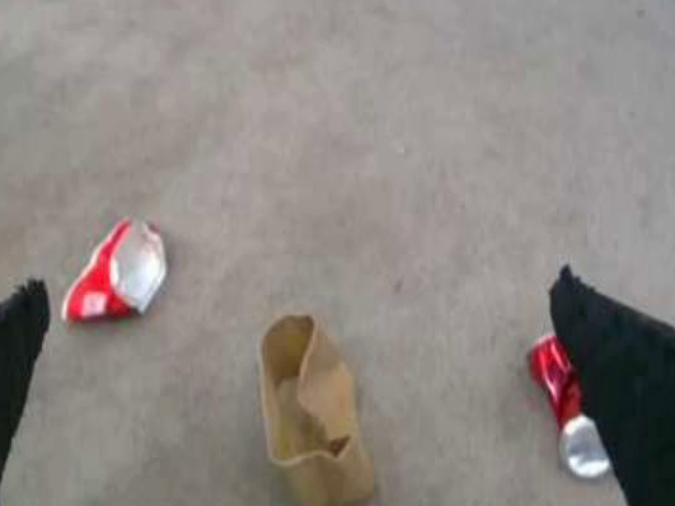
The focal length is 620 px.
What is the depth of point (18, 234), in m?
0.940
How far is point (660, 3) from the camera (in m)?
1.193
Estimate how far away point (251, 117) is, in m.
1.074
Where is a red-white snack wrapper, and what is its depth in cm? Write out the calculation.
Pixel: (122, 277)
Edges: (89, 260), (151, 299)
Apparent size = sqrt((151 - 89)^2 + (299 - 260)^2) = 73 px
True size ≈ 9.7 cm
Distance = focal length * true size / apparent size = 620 * 9.7 / 73 = 82.4 cm
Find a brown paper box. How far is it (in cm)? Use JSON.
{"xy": [309, 392], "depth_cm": 68.2}
